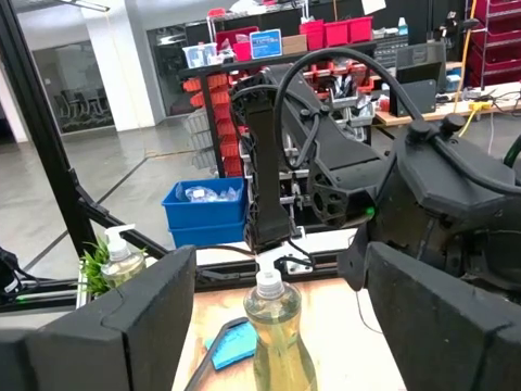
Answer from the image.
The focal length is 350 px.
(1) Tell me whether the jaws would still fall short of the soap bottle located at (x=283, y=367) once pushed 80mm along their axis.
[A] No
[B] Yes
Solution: B
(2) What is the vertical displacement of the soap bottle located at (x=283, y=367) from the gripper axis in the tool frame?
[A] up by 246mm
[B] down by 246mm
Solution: B
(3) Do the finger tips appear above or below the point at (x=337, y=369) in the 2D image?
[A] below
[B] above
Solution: B
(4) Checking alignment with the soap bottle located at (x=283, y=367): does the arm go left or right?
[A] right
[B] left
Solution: A
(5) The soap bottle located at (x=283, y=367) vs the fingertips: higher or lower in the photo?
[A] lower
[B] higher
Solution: A
